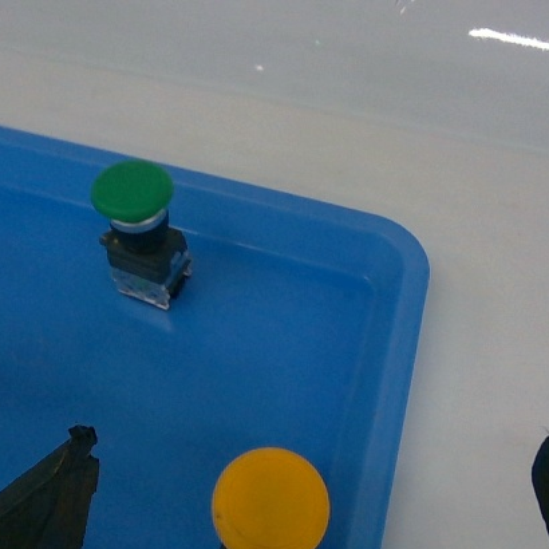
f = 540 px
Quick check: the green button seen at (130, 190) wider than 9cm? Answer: Nope
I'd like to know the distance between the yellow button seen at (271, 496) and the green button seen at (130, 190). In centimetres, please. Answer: Approximately 15.2cm
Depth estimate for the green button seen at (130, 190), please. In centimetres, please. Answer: Approximately 24.7cm
